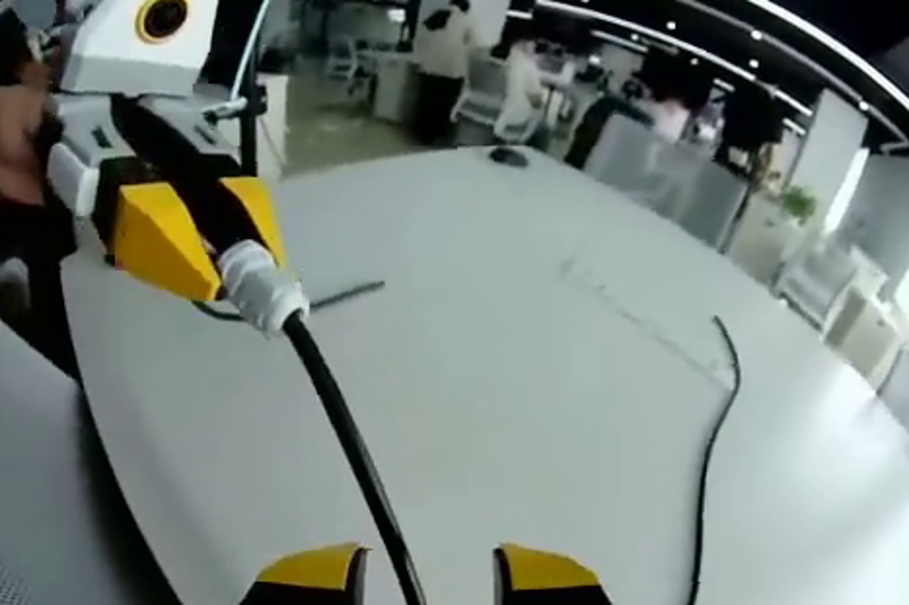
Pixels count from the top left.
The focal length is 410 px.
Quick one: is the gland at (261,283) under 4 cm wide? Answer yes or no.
yes
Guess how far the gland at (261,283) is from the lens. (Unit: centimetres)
11.4
